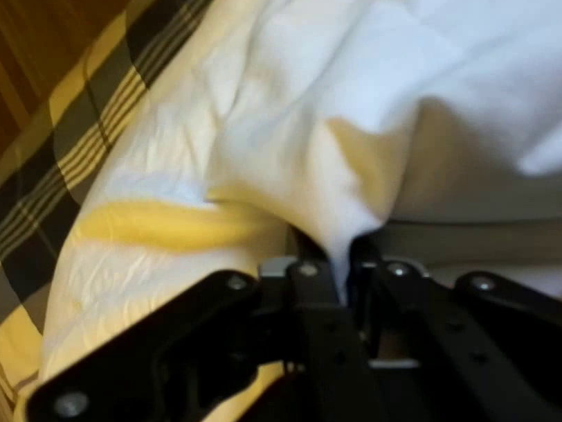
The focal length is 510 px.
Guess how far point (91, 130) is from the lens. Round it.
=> Roughly 21 inches from the viewpoint.
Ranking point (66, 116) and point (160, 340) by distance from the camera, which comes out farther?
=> Point (66, 116), I'd say.
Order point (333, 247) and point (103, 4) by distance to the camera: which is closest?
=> I'd say point (333, 247).
